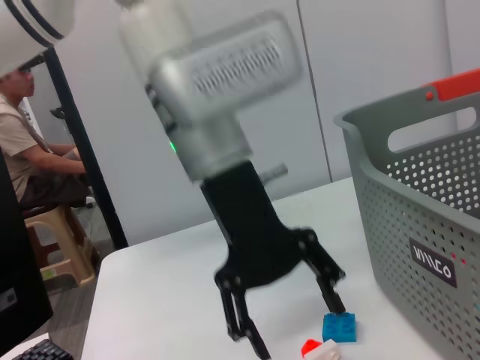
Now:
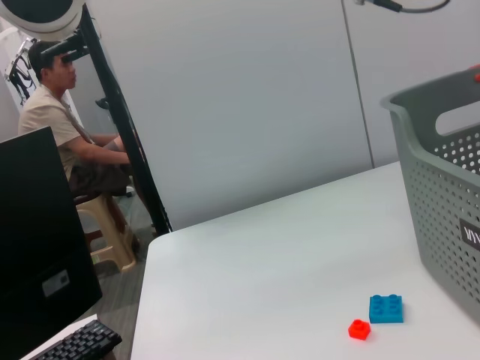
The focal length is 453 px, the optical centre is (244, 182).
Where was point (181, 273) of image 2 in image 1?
[134, 291]
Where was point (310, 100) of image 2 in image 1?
[269, 113]
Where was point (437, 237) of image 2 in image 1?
[389, 255]
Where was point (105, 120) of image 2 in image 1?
[62, 130]
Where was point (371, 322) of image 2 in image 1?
[324, 341]
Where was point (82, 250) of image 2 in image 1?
[29, 268]
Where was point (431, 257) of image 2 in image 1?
[384, 274]
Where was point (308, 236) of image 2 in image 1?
hidden
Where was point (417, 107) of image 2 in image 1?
[370, 124]
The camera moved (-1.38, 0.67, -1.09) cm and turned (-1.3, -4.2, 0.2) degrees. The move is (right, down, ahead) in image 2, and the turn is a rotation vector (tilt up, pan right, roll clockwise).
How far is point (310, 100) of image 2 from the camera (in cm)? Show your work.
Same point in image 1: (269, 113)
Lens distortion: small
Without the rotation = (269, 113) rotated by (1.3, 4.2, -0.2) degrees = (302, 102)
Disparity in x = 302 − 310 = -8 px, too small to triangulate
Estimated depth ≈ 78.5 cm
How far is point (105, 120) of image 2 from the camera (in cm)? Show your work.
Same point in image 1: (62, 130)
Lens distortion: small
Without the rotation = (62, 130) rotated by (1.3, 4.2, -0.2) degrees = (99, 122)
Disparity in x = 99 − 105 = -6 px, too small to triangulate
Estimated depth ≈ 352.1 cm
